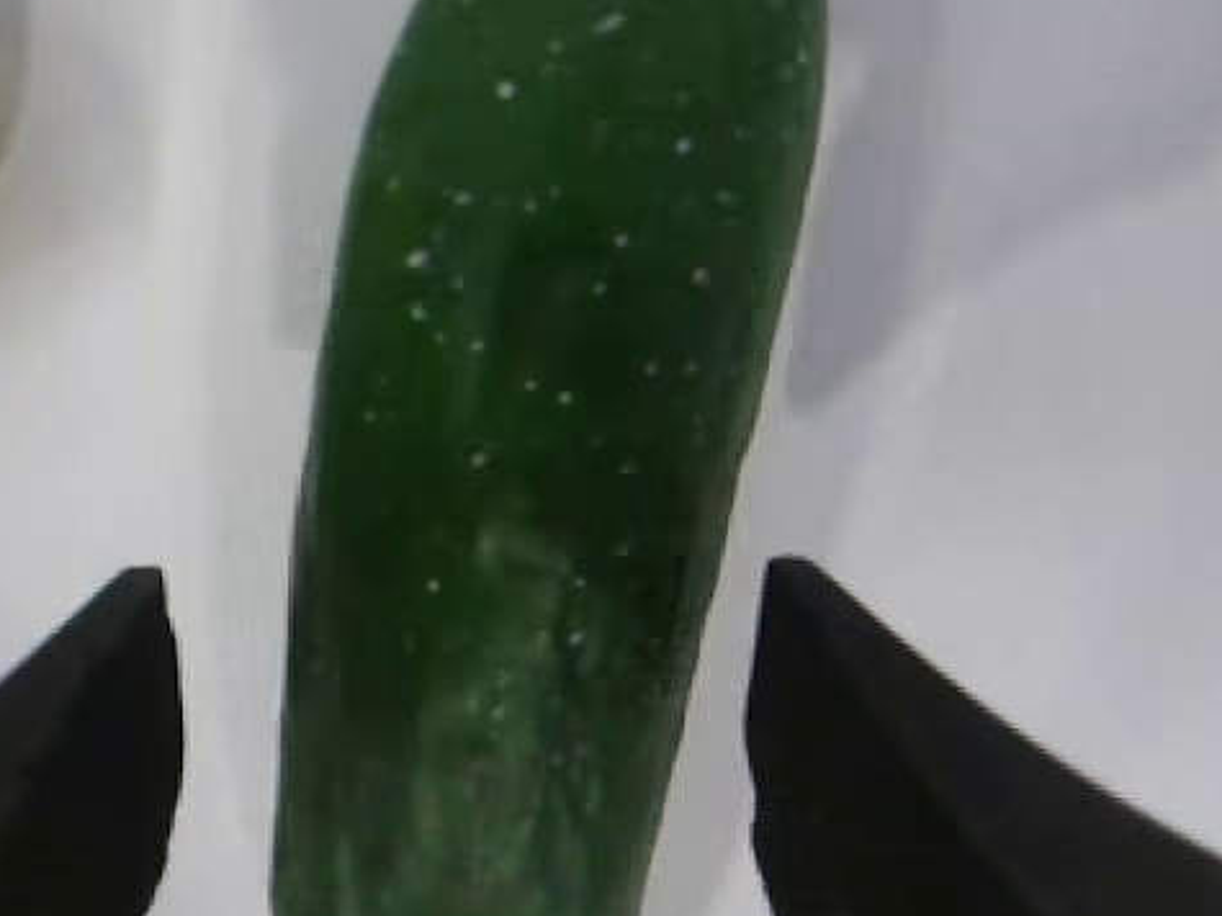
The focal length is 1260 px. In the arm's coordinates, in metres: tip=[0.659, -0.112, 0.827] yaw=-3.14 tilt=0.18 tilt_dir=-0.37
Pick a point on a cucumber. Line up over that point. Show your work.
Cucumber: pixel (541, 459)
Spot straight below the gripper: (457, 651)
Gap right in the picture ≈ 0.008 m
Gap up in the picture ≈ 0.020 m
Picture right, in the arm's axes = (cos(yaw), sin(yaw)) = (cos(-3.14), sin(-3.14)) = (-1.000, -0.002)
Picture up, in the arm's axes = (-sin(yaw), cos(yaw)) = (0.002, -1.000)
Move = gap right × picture right + gap up × picture up = 0.008 × (-1.000, -0.002) + 0.020 × (0.002, -1.000) = (-0.008, -0.020) m
New position = tip + move = (0.659, -0.112) + (-0.008, -0.020) = (0.651, -0.132) m
Length of the move = √((-0.008)² + (-0.020)²) = 0.022 m
Lined up to begin with (within 0.02 m)? 0.022 ≥ 0.02, so no
